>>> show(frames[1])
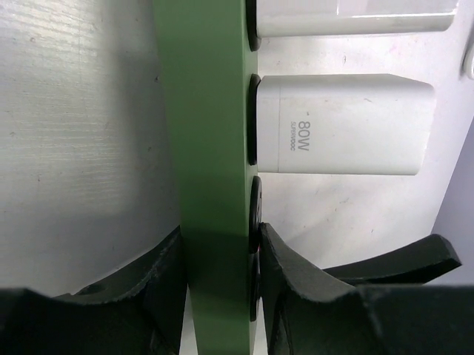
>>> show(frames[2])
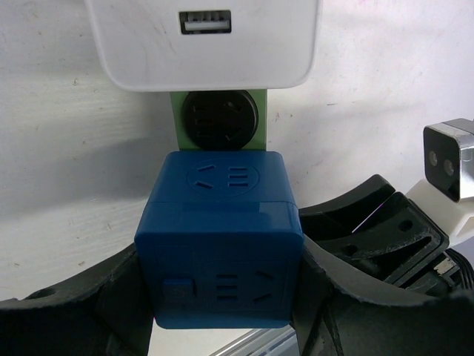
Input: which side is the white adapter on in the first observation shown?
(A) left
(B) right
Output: B
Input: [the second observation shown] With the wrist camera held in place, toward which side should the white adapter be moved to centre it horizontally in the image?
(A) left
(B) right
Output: B
